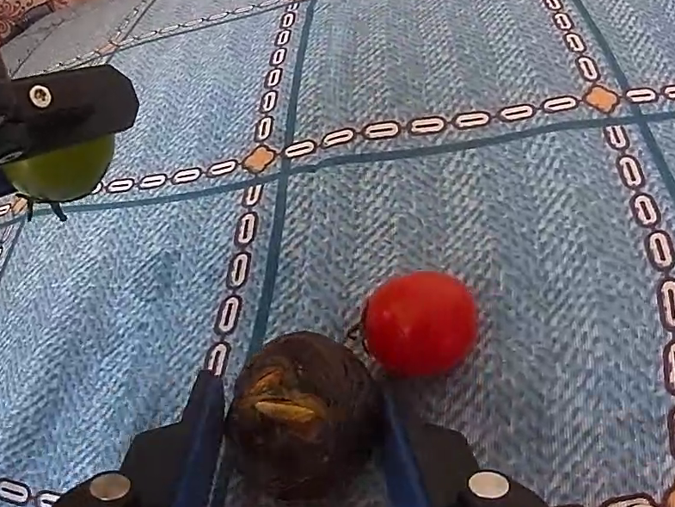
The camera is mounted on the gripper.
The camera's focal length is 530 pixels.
**Question:** Would a block dropped immediately to the image-left of the dark brown fruit @ (302, 423) crowd the space between the dark brown fruit @ (302, 423) and the small green tomato @ (64, 174)?
**Answer:** Yes.

**Question:** Looking at this photo, which side of the dark brown fruit @ (302, 423) holds the small green tomato @ (64, 174), left or right?
**Answer:** Left.

